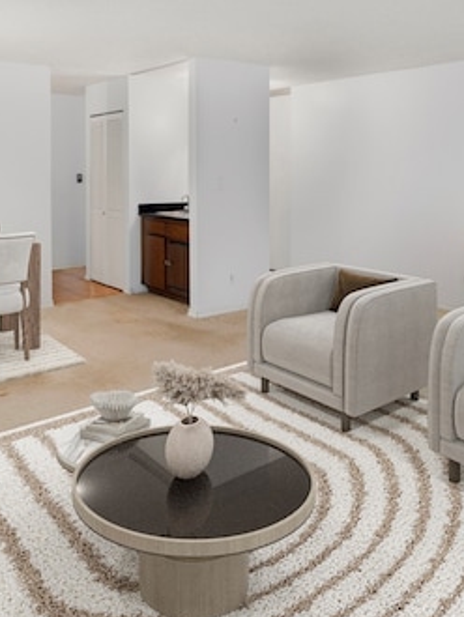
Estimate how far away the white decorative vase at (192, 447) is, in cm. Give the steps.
Edges: (188, 416), (188, 479)
Physical span ≈ 21.0 cm
Span in pixels = 479 - 416 = 63 px
Focal length ≈ 640 px
Depth = focal length * physical span / span in pixels = 640 * 21.0 / 63 = 213.3 cm
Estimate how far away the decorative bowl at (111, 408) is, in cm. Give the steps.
Edges: (90, 402), (137, 402)
Physical span ≈ 19.7 cm
Span in pixels = 137 - 90 = 47 px
Depth = focal length * physical span / span in pixels = 640 * 19.7 / 47 = 268.3 cm
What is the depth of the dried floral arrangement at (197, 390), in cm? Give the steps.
Edges: (153, 374), (244, 396)
Physical span ≈ 34.3 cm
Span in pixels = sqrt((244 - 153)^2 + (396 - 374)^2) = 94 px
Depth = focal length * physical span / span in pixels = 640 * 34.3 / 94 = 233.5 cm
